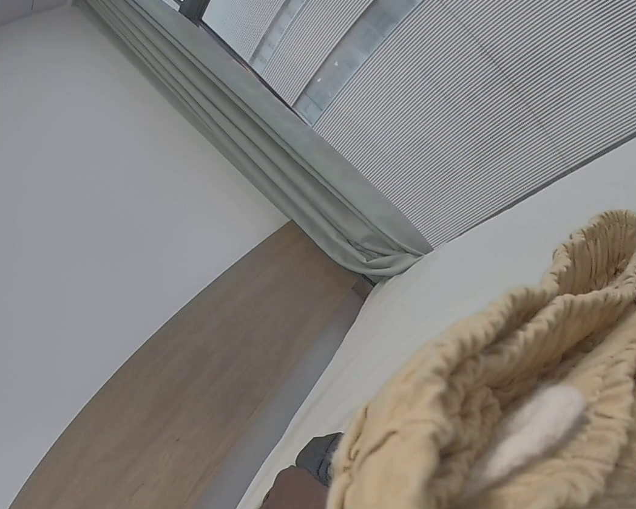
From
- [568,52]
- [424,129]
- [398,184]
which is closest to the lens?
[568,52]

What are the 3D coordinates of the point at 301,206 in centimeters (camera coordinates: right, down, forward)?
(-6.5, -18.7, 128.4)

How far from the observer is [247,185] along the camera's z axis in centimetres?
147.0

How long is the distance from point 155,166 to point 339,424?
1.216 metres

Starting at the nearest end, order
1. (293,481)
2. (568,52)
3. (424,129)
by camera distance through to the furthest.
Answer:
(293,481)
(568,52)
(424,129)

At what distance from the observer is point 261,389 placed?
956 millimetres

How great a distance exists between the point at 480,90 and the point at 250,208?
1.001m

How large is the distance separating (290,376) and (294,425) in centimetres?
22.0

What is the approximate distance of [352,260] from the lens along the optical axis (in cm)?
129.1

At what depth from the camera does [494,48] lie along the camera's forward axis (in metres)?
0.844

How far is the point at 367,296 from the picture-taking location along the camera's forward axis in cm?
135.3

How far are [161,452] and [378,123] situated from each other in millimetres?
1282

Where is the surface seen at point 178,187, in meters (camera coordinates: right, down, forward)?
(-0.565, -0.276, 1.290)

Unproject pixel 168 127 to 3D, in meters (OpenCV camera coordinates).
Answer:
(-0.689, -0.581, 1.415)

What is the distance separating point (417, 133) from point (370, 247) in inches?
18.57

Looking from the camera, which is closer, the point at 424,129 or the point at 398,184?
the point at 424,129

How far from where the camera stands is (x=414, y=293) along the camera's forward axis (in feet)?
3.036

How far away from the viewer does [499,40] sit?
82.4 centimetres

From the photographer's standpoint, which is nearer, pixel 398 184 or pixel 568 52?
pixel 568 52

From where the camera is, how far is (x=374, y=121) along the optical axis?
1.181 metres

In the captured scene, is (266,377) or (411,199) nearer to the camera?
(266,377)

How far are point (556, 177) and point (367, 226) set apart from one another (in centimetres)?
72.2

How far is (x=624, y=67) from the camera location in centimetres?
62.3
